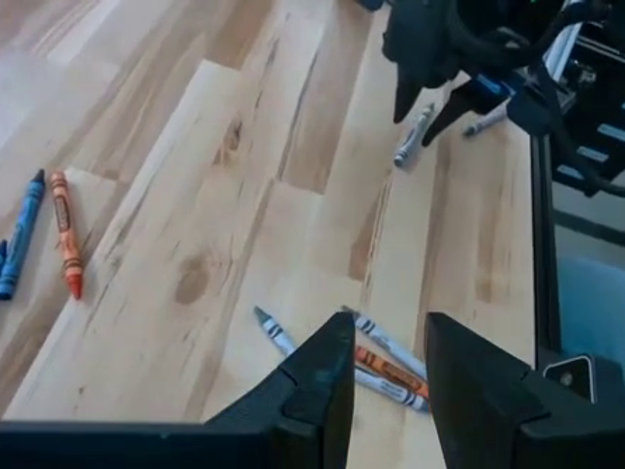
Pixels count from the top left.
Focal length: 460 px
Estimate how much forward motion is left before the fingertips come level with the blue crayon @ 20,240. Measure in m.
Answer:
about 0.166 m
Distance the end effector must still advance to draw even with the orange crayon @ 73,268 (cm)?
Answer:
about 16.0 cm
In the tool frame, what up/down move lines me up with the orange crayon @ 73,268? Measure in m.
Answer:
down: 0.046 m
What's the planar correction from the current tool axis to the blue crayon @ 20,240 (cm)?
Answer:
left: 21.5 cm; down: 3.0 cm
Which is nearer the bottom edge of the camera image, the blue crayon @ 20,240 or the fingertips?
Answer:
the fingertips
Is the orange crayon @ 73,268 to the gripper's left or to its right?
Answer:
left
